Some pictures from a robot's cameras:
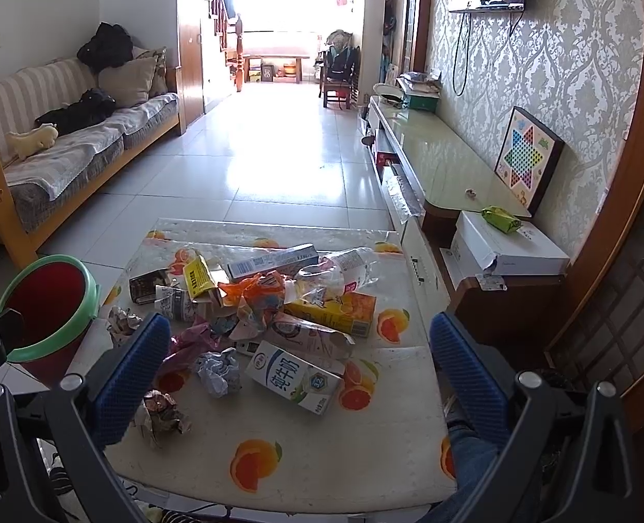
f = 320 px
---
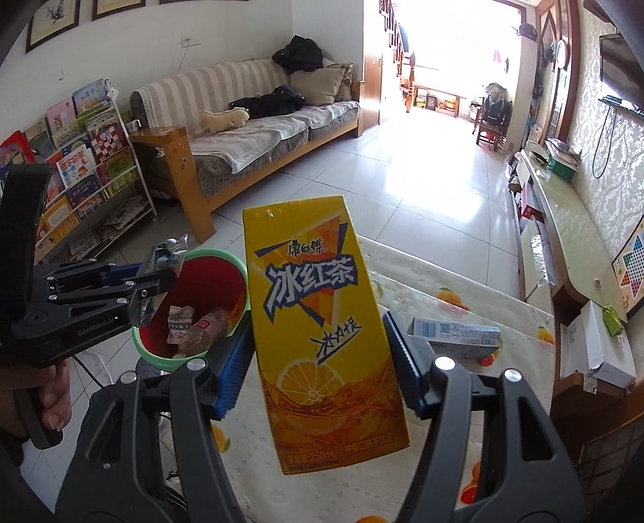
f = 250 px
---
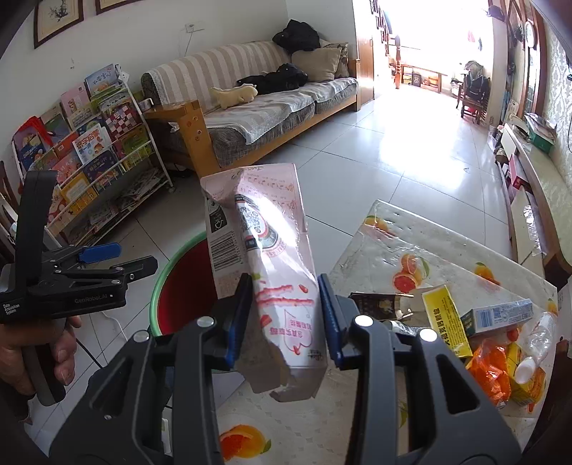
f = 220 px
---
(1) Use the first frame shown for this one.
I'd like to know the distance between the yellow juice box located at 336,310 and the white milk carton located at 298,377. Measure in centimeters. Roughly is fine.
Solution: 13
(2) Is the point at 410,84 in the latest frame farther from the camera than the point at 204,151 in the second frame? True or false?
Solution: true
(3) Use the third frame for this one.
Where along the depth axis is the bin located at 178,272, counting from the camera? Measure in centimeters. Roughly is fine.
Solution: 36
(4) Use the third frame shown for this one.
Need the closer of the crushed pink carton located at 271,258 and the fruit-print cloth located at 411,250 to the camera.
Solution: crushed pink carton
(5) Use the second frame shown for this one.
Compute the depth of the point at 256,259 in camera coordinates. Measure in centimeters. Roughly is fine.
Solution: 11
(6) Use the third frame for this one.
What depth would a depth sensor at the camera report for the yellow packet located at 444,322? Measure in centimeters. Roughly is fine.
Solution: 19
